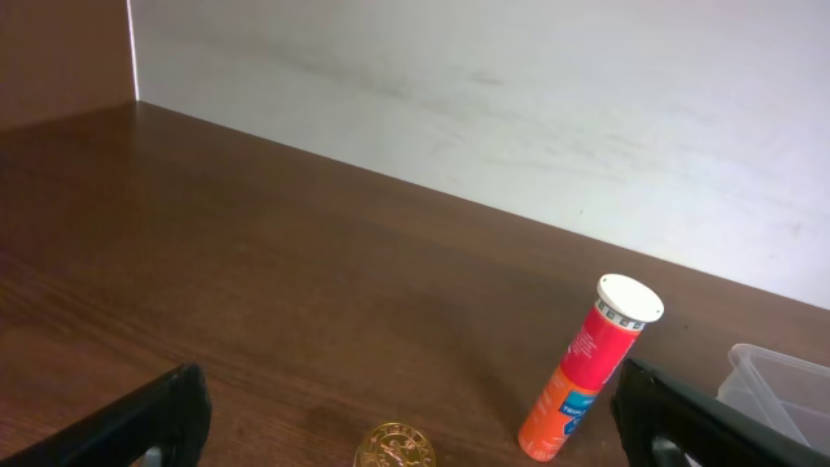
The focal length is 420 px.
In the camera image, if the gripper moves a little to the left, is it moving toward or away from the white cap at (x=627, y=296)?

away from

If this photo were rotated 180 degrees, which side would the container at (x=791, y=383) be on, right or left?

left

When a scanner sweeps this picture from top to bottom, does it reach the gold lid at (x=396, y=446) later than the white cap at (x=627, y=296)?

yes

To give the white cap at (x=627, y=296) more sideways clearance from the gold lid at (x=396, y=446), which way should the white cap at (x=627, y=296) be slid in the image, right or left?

right

